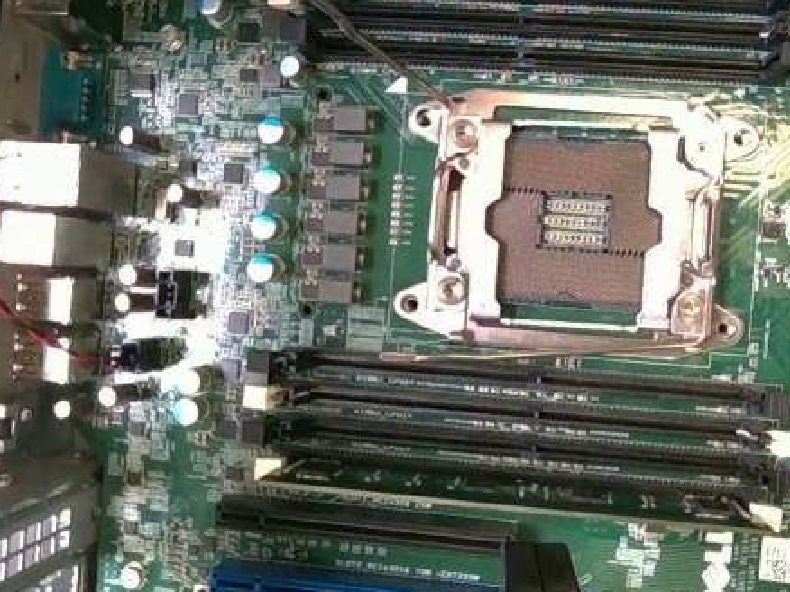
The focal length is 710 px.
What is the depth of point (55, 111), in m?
0.216
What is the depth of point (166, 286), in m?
0.214
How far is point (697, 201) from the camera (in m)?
0.205
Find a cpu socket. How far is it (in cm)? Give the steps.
Location: (574, 231)
Edges: (431, 211), (717, 234)
Apparent span = √((717 − 431)² + (234 − 211)²) = 287 px
Actual span ≈ 8.3 cm
Depth = focal length × actual span / apparent span = 710 × 8.3 / 287 = 20.5 cm
